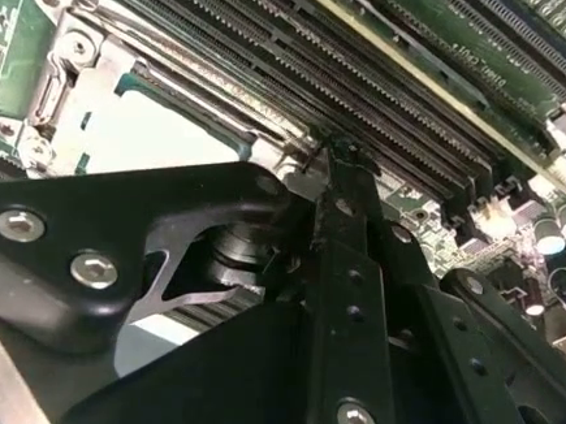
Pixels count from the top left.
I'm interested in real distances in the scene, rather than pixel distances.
I want to know how far the point at (376, 319) is from the point at (538, 290).
Answer:
12.0 cm
Which one is more distant from the lens: the point at (294, 115) or the point at (548, 377)?
Answer:
the point at (294, 115)
Say how far the point at (341, 332) is from the point at (171, 362).
Answer:
2.5 cm
Which sits in front relative to the camera, the point at (538, 290) or the point at (376, 319)?
Answer:
the point at (376, 319)
Let me know the depth of the point at (171, 362).
Answer:
6.8 cm
Tell me the distance from the viewpoint to the point at (341, 332).
Answer:
7.6 cm
Find the depth of the point at (223, 392).
Answer:
6.7 cm
